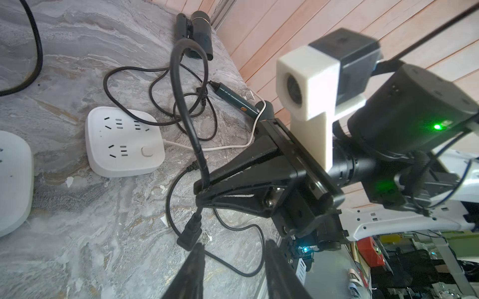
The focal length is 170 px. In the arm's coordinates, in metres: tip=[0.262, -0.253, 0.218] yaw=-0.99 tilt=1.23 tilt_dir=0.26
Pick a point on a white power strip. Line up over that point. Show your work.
White power strip: at (125, 148)
Going straight down, the gripper lands at: (132, 269)
Offset right in the image ≈ -0.063 m
Offset up in the image ≈ 0.131 m
Image right, in the arm's axes = (cos(yaw), sin(yaw)) = (cos(-0.99), sin(-0.99)) = (0.549, -0.836)
Image up, in the arm's axes = (-sin(yaw), cos(yaw)) = (0.836, 0.549)
Move = offset right × image right + offset up × image up = -0.063 × (0.549, -0.836) + 0.131 × (0.836, 0.549) = (0.075, 0.125) m
Goal = tip + move = (0.262, -0.253) + (0.075, 0.125) = (0.337, -0.128) m
Distance to move = √(0.075² + 0.125²) = 0.146 m
Lined up already (within 0.02 m)? 0.146 ≥ 0.02, so no
